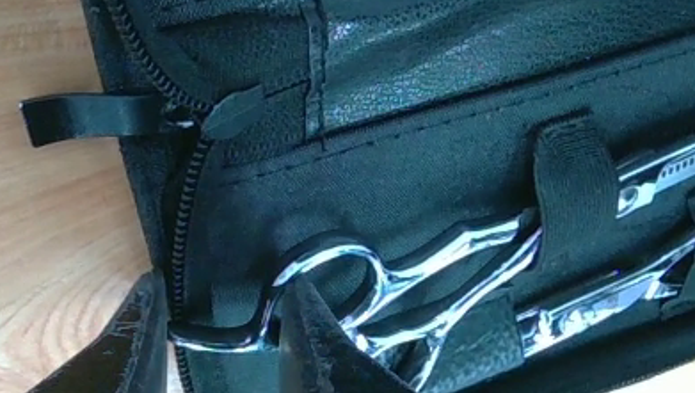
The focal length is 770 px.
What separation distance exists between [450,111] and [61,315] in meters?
0.084

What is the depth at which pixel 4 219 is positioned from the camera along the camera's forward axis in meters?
0.128

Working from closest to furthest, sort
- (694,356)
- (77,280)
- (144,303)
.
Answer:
1. (144,303)
2. (77,280)
3. (694,356)

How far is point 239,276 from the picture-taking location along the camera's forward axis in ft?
0.490

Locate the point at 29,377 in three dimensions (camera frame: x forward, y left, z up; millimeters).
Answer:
(149, 65, -37)

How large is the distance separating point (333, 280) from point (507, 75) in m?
0.052

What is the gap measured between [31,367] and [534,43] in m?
0.116

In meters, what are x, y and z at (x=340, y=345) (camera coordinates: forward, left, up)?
(0.108, 0.001, -0.021)

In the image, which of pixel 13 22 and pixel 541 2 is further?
pixel 541 2

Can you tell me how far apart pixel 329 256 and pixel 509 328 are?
59 millimetres

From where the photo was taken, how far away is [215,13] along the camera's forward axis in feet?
0.385

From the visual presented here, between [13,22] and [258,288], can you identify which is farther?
[258,288]

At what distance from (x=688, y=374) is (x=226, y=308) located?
163 mm

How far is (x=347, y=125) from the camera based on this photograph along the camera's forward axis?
141 mm

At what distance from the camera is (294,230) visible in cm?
14.9

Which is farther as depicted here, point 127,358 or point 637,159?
point 637,159

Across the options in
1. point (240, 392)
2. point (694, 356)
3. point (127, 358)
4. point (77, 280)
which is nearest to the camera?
point (127, 358)

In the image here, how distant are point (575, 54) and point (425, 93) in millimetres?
32

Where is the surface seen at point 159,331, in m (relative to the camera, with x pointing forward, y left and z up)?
(0.114, 0.029, -0.021)

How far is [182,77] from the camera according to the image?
0.397 feet

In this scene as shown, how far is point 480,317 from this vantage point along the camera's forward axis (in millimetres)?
183

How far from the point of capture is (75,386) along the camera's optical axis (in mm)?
87

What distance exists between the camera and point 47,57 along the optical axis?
0.382 ft
